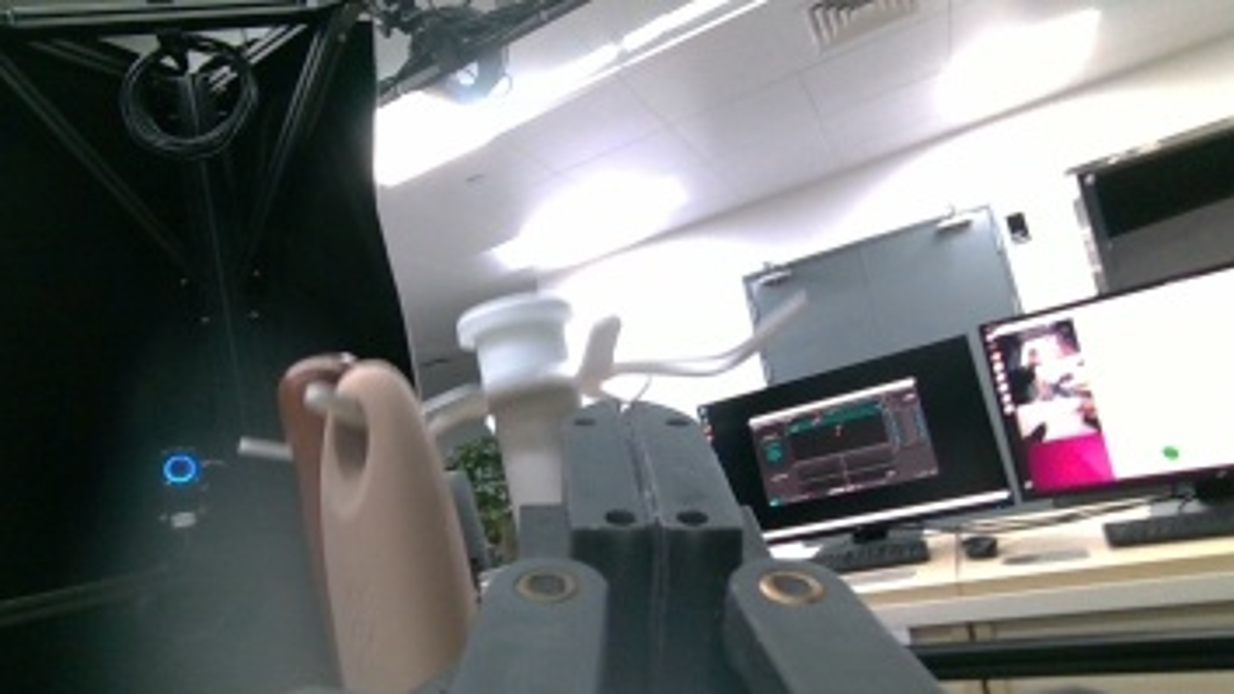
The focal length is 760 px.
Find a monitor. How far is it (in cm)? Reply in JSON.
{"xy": [855, 448], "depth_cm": 161.0}
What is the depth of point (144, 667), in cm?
132.2
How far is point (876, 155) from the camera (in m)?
3.96
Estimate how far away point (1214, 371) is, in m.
1.27
